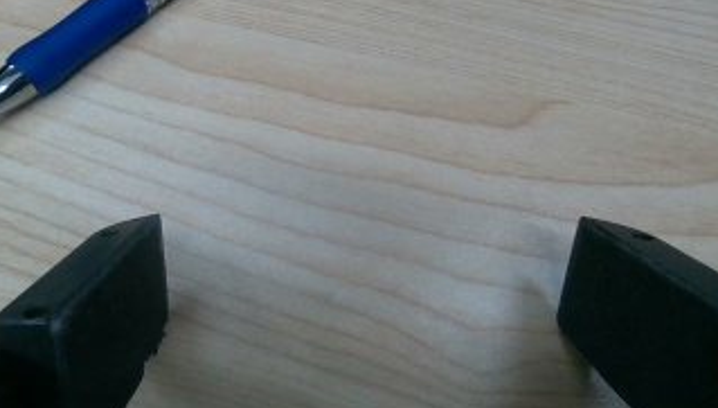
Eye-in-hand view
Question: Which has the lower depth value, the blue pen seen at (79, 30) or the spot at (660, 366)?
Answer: the spot at (660, 366)

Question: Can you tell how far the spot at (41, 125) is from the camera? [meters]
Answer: 0.118 m

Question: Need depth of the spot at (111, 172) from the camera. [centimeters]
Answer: 11.3 cm

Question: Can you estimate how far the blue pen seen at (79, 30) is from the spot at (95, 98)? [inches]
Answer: 0.7 in

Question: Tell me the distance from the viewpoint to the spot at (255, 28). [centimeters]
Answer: 14.0 cm

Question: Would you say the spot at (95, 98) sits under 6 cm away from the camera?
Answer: nope

